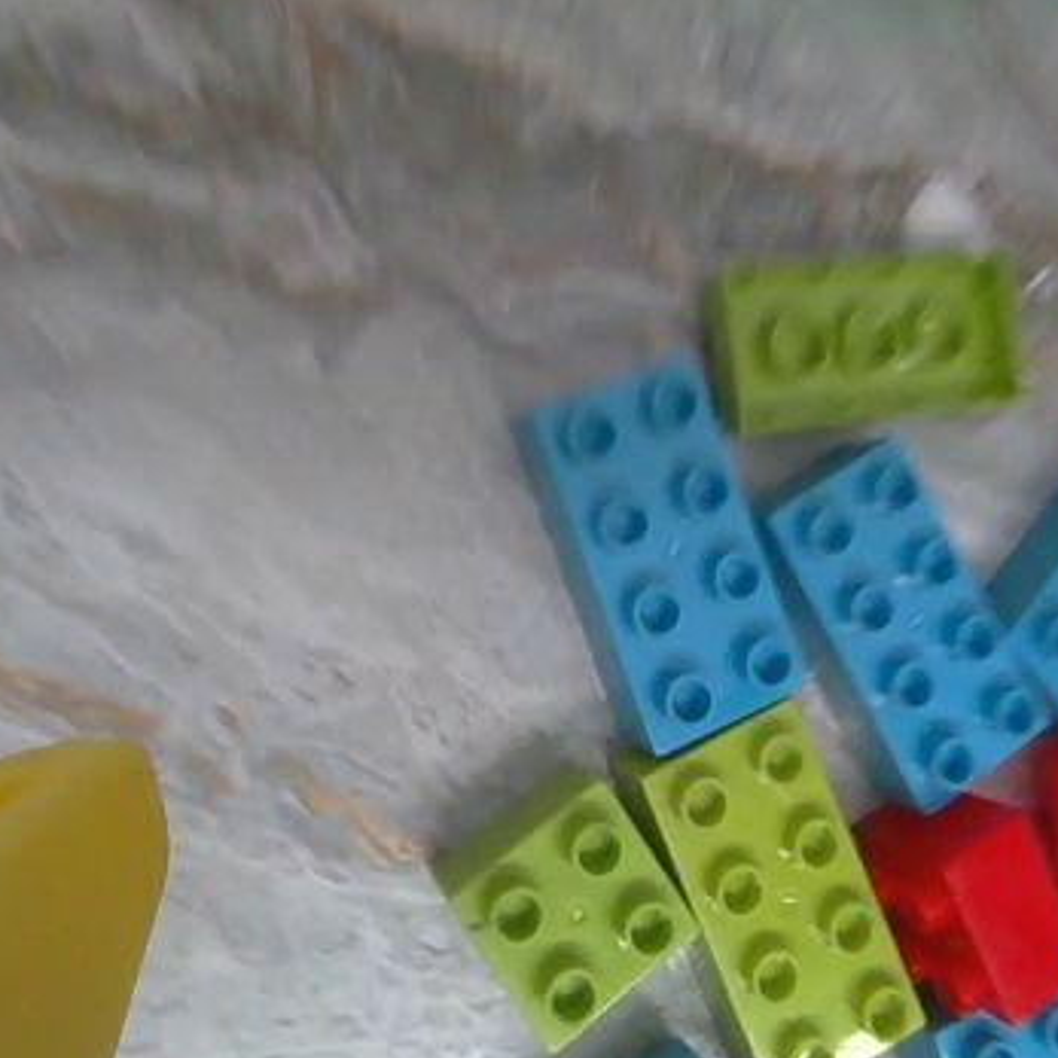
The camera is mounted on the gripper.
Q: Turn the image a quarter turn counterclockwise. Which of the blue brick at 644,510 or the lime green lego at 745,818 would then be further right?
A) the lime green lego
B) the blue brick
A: A) the lime green lego
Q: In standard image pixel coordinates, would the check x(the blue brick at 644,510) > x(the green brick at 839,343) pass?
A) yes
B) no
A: B) no
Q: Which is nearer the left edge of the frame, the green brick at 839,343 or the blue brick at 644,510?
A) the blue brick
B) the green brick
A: A) the blue brick
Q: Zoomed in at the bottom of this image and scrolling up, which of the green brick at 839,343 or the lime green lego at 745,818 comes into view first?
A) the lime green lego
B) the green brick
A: A) the lime green lego
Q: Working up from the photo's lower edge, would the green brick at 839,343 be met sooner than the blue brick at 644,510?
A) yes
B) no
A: B) no
